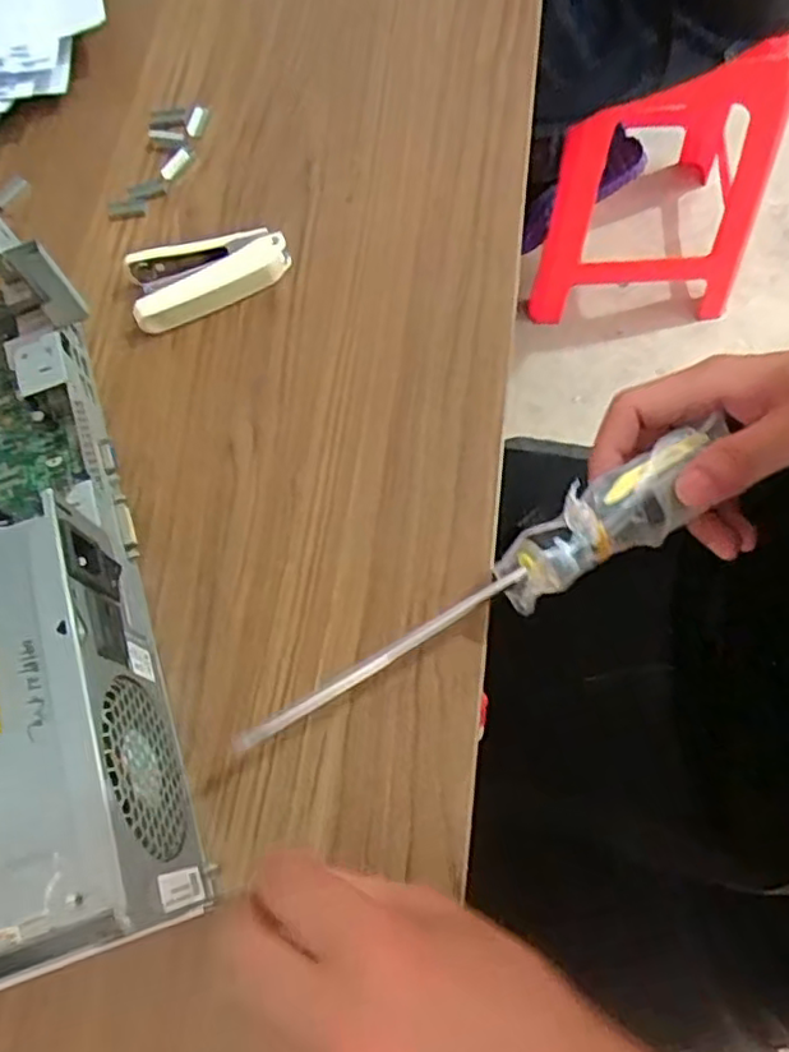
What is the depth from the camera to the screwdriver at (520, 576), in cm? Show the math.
Opposite edges: (237, 742), (683, 503)
Real span parallel to the image plane ≈ 21.7 cm
Apparent span = √((683 − 237)² + (742 − 503)²) = 506 px
Focal length ≈ 750 px
Depth = focal length × real span ÷ apparent span = 750 × 21.7 ÷ 506 = 32.2 cm
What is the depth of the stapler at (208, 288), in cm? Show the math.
Opposite edges: (130, 281), (289, 251)
Real span parallel to the image plane ≈ 9.0 cm
Apparent span = √((289 − 130)² + (281 − 251)²) = 162 px
Depth = focal length × real span ÷ apparent span = 750 × 9.0 ÷ 162 = 41.7 cm
